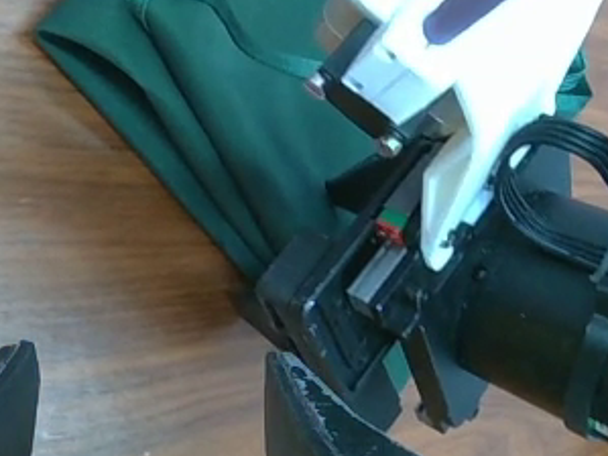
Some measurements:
From this vantage point, how far off is the surface at (x=550, y=5)? Measure in meters. -> 0.170
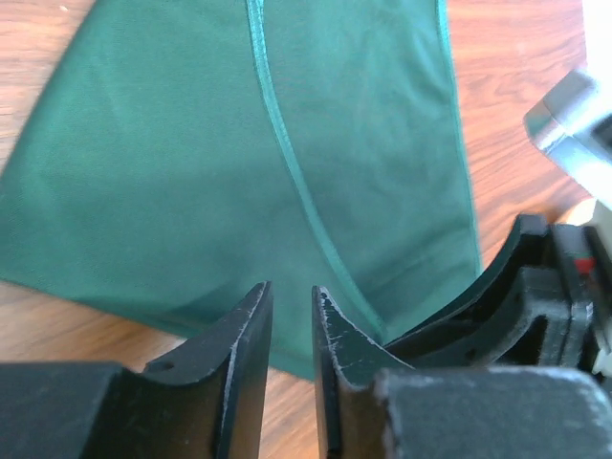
From this vantage point, how far off is the surface at (x=517, y=177)? Measure in meters. -> 0.366
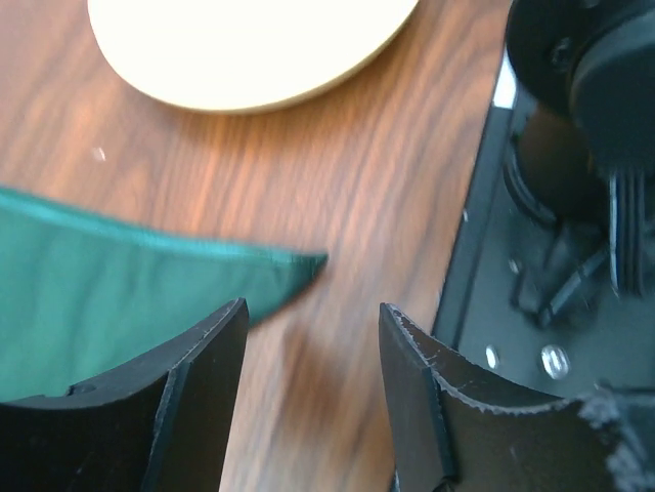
From this vantage point, how far off is the surface at (x=251, y=338)? Measure in meters. -> 0.186
